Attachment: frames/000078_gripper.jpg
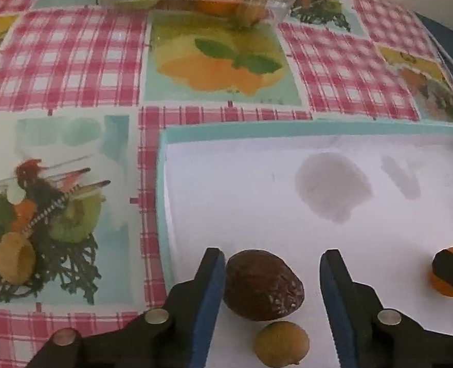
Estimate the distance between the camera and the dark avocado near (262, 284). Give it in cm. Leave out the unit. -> 13.6
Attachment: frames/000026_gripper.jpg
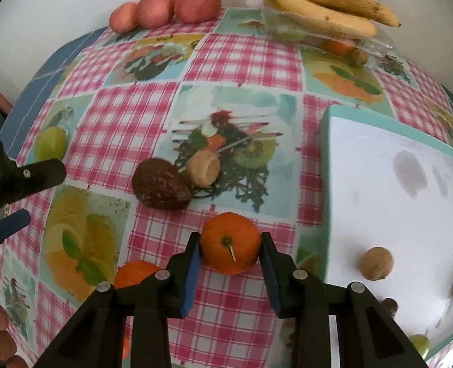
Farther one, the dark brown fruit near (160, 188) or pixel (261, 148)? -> pixel (261, 148)
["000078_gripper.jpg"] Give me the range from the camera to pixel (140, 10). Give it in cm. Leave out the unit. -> 23.0
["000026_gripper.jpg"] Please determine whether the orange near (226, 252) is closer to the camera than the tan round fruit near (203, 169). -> yes
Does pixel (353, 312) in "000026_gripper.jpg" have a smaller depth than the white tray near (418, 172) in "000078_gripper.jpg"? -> yes
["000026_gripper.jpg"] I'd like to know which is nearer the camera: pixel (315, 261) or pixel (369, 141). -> pixel (315, 261)
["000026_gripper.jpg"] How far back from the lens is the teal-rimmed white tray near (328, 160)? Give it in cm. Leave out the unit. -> 11.0
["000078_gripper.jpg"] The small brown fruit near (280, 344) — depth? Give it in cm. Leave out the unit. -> 13.1
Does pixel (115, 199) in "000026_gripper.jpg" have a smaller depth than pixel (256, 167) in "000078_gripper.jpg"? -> yes
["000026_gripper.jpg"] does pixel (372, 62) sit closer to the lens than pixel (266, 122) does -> no
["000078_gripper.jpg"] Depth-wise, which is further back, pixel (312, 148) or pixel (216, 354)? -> pixel (312, 148)
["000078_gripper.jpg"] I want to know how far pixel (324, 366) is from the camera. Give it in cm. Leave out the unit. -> 14.7
